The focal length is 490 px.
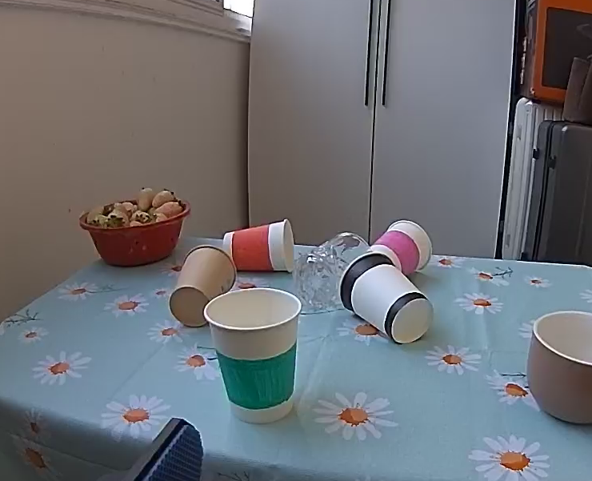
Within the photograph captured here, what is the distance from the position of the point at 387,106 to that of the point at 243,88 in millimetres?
594

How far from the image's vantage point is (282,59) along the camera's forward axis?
184.8 cm

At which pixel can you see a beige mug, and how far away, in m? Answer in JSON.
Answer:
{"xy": [587, 368], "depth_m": 0.305}

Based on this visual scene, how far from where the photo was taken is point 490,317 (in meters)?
0.540

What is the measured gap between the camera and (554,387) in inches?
13.10

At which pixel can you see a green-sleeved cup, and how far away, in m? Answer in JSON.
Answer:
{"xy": [253, 353], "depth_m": 0.348}

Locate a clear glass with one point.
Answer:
(326, 266)

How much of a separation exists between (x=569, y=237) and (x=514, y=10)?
2.963ft

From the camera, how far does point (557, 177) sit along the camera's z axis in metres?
1.234

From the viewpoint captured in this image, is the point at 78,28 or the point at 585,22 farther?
the point at 585,22

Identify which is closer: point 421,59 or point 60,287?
point 60,287

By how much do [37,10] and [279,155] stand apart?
4.052 feet

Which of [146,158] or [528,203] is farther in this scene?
[528,203]

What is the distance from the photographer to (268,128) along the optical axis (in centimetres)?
194.3

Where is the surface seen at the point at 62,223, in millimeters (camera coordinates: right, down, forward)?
(-538, -49, 1038)

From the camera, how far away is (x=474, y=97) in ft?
5.534

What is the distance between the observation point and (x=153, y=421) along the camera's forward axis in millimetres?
377

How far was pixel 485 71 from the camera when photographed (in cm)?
164.9

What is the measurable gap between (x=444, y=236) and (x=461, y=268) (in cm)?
122.1

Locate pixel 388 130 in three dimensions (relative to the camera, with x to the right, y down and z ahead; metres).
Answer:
(0.339, -0.419, 1.814)
